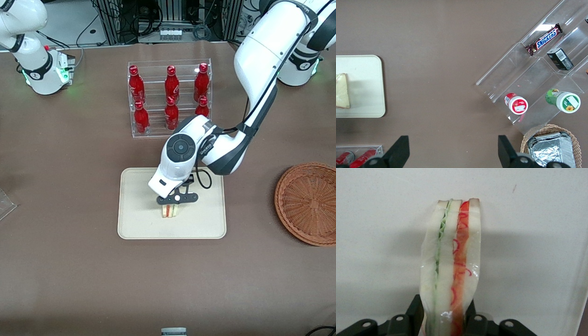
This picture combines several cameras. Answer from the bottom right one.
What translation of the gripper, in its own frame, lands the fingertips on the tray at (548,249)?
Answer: 0.12 m right, 0.04 m up and 0.06 m forward from the fingertips.
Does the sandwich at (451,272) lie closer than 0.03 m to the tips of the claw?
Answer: no
